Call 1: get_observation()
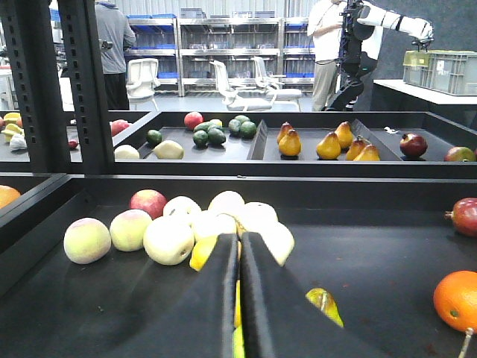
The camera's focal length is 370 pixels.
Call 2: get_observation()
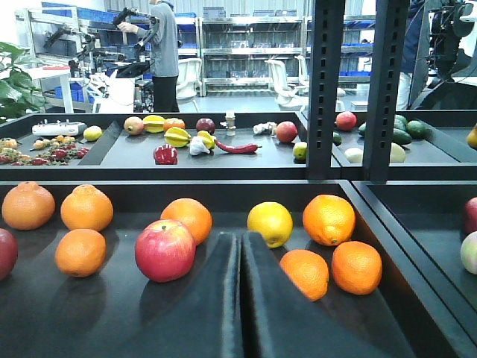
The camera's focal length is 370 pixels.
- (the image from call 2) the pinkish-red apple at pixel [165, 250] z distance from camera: 22 inches.
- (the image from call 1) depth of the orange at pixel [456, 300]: 19 inches.
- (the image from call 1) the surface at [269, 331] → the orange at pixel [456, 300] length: 20 inches.
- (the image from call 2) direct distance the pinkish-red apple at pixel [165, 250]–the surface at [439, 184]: 24 inches.
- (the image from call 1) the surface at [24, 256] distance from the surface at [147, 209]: 9 inches.
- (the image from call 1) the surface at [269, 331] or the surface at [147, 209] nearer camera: The surface at [269, 331].
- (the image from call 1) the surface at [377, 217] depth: 32 inches.
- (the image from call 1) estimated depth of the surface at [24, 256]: 25 inches.
